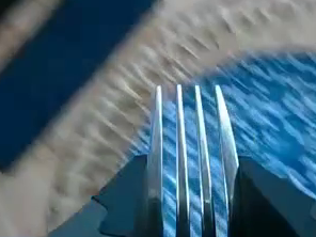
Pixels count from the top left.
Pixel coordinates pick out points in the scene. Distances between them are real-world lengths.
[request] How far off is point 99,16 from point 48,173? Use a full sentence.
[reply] Measured in 3D, the distance from point 48,173 to point 99,16 is 17.6 cm.
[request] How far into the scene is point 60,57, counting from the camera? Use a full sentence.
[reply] Point 60,57 lies at roughly 37.7 cm from the camera.
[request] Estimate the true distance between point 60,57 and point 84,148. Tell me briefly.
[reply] Straight-line distance, point 60,57 to point 84,148: 12.0 cm.
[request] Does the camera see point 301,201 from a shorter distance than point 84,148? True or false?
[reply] True.
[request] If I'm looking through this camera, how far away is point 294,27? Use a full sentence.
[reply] Measured from the camera, point 294,27 is 27.6 cm away.
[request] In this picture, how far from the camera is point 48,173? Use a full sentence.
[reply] The distance between the lens and point 48,173 is 32.0 cm.
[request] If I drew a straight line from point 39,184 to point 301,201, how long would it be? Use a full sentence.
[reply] The estimated distance from point 301,201 to point 39,184 is 28.6 cm.
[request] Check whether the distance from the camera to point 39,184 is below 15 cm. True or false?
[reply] False.
